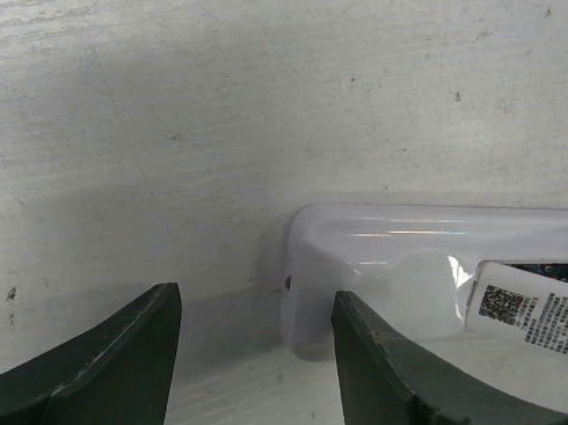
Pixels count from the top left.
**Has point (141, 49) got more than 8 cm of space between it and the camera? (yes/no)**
Yes

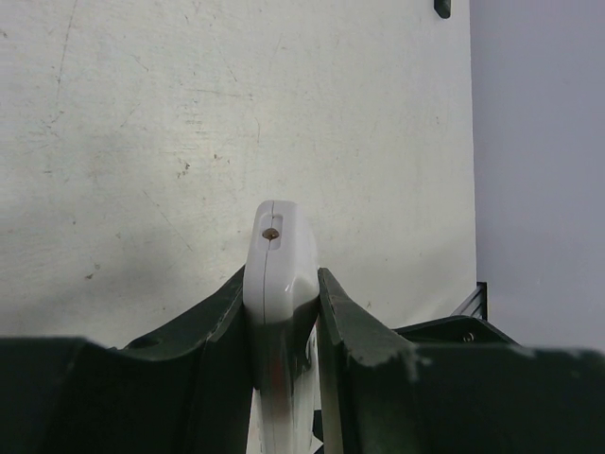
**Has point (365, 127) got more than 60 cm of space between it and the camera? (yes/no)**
No

